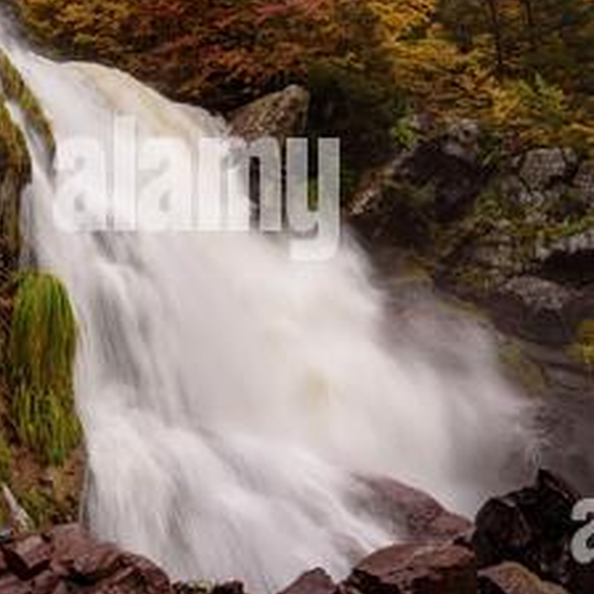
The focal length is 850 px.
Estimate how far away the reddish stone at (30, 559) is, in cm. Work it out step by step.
Endpoints: (4, 554), (50, 554)
Actual size ≈ 19.5 cm
Apparent size = 50 − 4 = 46 px
Depth = focal length × actual size ÷ apparent size = 850 × 19.5 ÷ 46 = 360.3 cm
